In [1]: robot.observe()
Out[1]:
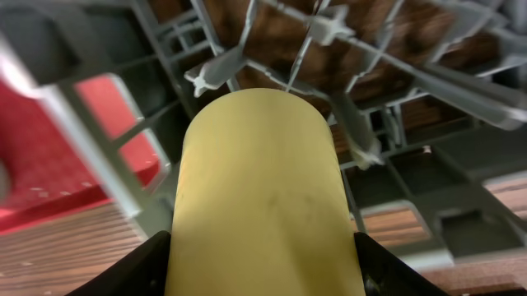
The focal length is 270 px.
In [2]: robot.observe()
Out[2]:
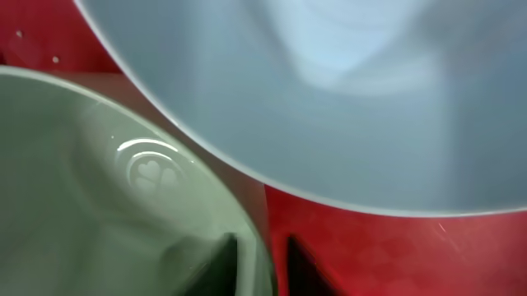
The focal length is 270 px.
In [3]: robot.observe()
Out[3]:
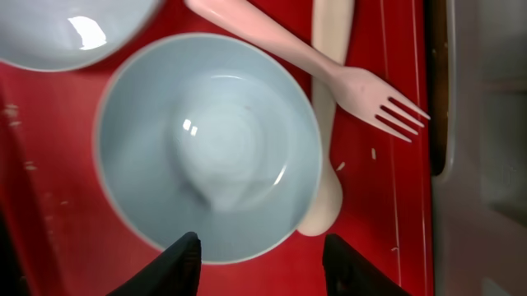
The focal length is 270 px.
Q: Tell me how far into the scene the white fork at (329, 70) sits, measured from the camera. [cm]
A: about 15.4 cm
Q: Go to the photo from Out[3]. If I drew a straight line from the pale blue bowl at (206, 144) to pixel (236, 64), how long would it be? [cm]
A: about 5.7 cm
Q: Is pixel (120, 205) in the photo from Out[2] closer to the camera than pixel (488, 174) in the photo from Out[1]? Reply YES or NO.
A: YES
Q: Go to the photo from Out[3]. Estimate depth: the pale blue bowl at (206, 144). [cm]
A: about 18.3 cm
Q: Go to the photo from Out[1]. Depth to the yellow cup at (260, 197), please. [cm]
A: about 7.9 cm
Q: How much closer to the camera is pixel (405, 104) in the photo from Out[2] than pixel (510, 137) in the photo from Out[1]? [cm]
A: 9.1 cm
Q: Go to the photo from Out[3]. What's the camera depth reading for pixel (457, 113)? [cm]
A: about 13.6 cm
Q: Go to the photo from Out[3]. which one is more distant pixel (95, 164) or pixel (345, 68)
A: pixel (95, 164)
